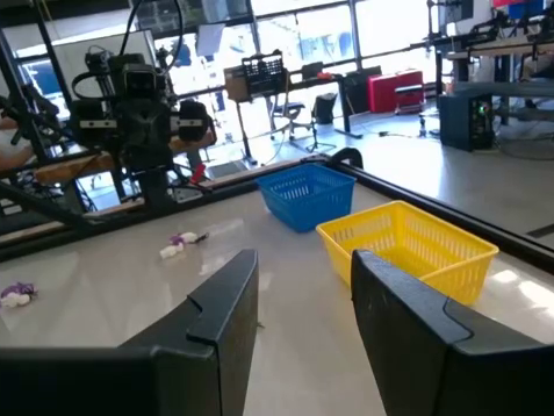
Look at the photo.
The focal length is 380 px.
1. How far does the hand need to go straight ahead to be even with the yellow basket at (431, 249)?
Approx. 0.26 m
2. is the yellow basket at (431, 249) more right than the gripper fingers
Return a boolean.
True
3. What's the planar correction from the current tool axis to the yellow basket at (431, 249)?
Right 0.15 m, down 0.13 m
